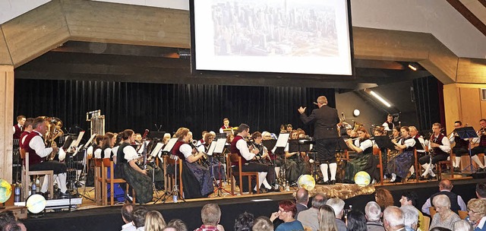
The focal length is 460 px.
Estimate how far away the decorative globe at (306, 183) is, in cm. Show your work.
Edge pixels: (296, 182), (315, 182)
Physical size ~ 29.5 cm
Apparent size = 315 - 296 = 19 px
Depth = focal length * physical size / apparent size = 460 * 29.5 / 19 = 714.2 cm
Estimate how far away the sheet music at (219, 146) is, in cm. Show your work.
Edge pixels: (222, 138), (217, 153)
Physical size ~ 25.4 cm
Apparent size = sqrt((222 - 217)**2 + (153 - 138)**2) = 16 px
Depth = focal length * physical size / apparent size = 460 * 25.4 / 16 = 730.2 cm
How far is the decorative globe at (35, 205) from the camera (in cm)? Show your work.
Edge pixels: (25, 203), (46, 203)
Physical size ~ 26.0 cm
Apparent size = 46 - 25 = 21 px
Depth = focal length * physical size / apparent size = 460 * 26.0 / 21 = 569.5 cm
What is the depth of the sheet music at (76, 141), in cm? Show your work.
Edge pixels: (83, 130), (72, 148)
Physical size ~ 33.9 cm
Apparent size = sqrt((83 - 72)**2 + (148 - 130)**2) = 21 px
Depth = focal length * physical size / apparent size = 460 * 33.9 / 21 = 742.6 cm
